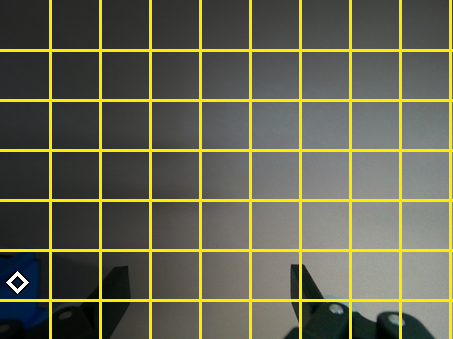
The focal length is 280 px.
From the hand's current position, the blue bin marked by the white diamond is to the left.
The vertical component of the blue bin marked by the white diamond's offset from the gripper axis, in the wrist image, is 15 cm down.
